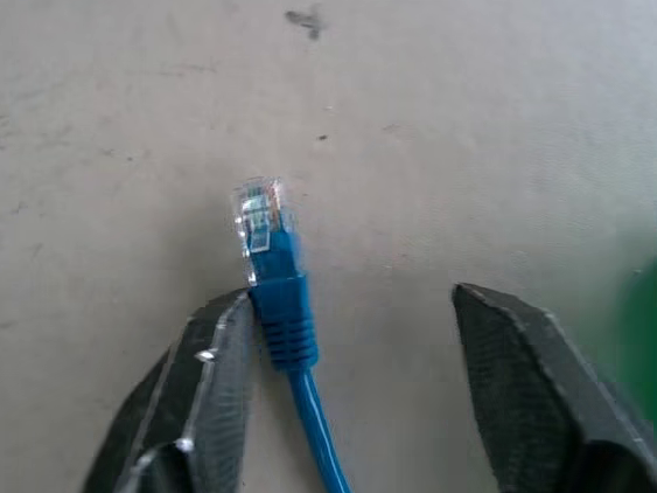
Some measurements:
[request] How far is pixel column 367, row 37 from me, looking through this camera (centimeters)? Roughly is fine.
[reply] around 11 centimeters
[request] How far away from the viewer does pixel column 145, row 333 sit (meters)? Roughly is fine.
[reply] around 0.10 meters
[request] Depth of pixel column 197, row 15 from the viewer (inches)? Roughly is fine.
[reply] around 4 inches
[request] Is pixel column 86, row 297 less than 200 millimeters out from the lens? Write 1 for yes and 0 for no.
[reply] 1
